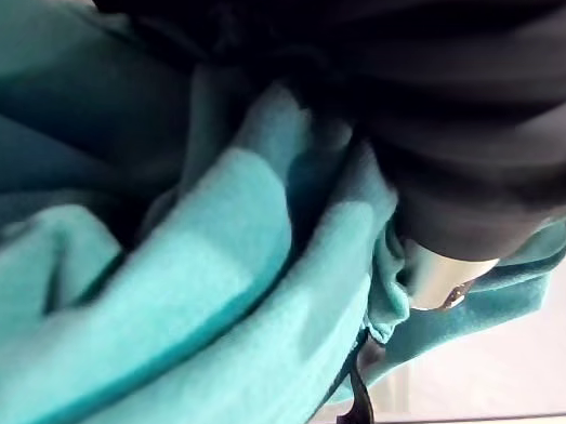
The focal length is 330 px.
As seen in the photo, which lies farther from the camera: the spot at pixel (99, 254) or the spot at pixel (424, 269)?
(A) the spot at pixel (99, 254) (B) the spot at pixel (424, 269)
(B) the spot at pixel (424, 269)
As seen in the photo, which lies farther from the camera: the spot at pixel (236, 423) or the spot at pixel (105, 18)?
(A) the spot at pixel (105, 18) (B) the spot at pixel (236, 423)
(A) the spot at pixel (105, 18)
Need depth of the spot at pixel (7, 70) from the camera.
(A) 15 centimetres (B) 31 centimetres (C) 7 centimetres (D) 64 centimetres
(C) 7 centimetres
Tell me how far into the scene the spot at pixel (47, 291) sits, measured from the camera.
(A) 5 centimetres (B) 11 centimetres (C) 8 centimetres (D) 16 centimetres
(A) 5 centimetres
